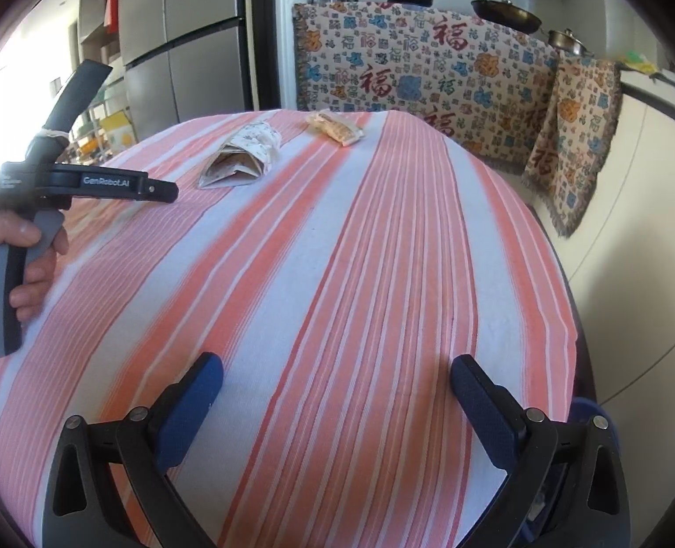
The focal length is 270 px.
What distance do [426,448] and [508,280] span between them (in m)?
0.112

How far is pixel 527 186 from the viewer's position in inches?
30.72

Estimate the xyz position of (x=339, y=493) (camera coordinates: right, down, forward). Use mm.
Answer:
(1, 84, 78)

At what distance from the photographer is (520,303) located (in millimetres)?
132

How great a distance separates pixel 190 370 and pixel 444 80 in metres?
1.005

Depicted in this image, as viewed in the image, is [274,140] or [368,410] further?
[274,140]

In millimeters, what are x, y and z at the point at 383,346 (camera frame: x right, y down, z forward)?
(21, 33, 120)

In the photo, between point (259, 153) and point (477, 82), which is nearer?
point (259, 153)

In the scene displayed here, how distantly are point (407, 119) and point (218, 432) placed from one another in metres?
0.439

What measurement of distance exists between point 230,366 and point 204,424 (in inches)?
1.24

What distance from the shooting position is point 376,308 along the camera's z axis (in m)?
0.133

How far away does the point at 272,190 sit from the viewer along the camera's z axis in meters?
0.219

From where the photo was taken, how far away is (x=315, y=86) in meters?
0.818

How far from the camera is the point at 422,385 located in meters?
0.105

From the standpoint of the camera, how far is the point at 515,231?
7.05 inches

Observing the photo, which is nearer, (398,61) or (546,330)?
(546,330)

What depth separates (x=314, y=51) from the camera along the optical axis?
27.97 inches
